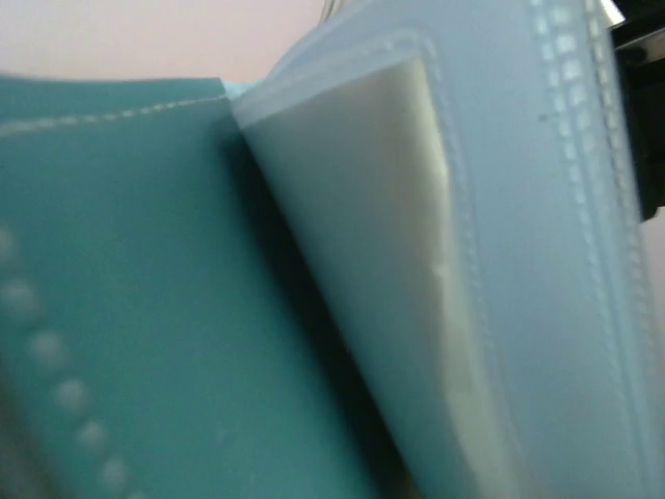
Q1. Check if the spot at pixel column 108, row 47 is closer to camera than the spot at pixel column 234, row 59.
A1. Yep.

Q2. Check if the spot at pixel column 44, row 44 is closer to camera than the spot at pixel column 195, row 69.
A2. Yep.

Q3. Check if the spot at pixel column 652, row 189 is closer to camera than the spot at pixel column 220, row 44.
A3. Yep.

